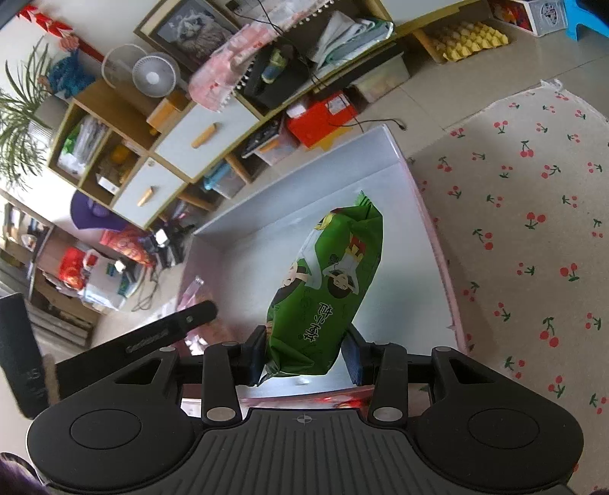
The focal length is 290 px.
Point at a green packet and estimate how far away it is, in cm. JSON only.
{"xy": [318, 299], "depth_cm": 11.1}
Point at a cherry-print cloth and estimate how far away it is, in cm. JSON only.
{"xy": [514, 184], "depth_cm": 16.5}
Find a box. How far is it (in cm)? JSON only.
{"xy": [390, 74], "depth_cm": 78.6}
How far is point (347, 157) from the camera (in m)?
0.246
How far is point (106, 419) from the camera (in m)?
0.046
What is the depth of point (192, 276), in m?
0.318
